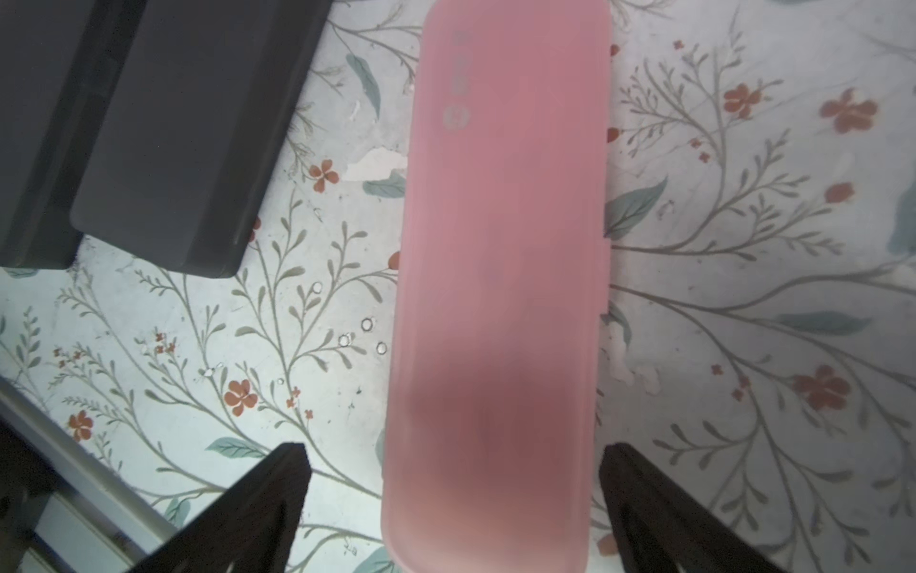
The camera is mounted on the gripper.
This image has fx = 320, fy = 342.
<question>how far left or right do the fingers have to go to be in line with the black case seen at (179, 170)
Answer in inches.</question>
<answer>Left 4.7 in</answer>
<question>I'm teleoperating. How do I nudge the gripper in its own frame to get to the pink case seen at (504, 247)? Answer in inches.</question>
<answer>Right 0.8 in, up 1.6 in, forward 2.4 in</answer>
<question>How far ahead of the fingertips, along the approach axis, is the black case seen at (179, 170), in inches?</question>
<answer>3.2 in</answer>
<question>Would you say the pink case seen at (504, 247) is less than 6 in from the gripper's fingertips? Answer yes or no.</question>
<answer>Yes</answer>
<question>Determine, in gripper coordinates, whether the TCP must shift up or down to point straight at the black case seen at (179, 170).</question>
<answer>Up</answer>
